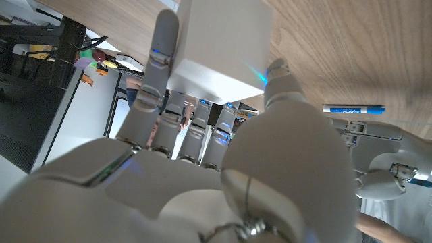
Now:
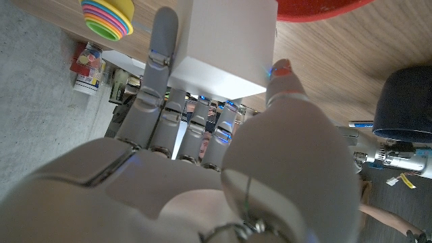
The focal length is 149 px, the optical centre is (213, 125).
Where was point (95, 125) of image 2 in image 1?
out of view
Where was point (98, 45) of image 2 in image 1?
out of view
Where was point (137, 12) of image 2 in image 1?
out of view
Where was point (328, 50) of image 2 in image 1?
out of view
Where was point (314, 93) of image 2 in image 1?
[301, 56]
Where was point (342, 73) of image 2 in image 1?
out of view
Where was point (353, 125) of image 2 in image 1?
[328, 109]
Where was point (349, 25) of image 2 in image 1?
out of view
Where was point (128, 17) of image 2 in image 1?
out of view
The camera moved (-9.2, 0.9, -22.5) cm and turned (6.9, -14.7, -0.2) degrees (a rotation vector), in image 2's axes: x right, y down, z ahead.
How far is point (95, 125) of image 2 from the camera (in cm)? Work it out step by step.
In image 1: out of view, so can't triangulate
Estimated depth ≈ 142.8 cm
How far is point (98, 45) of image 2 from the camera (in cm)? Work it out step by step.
In image 1: out of view, so can't triangulate
Estimated depth ≈ 70.0 cm
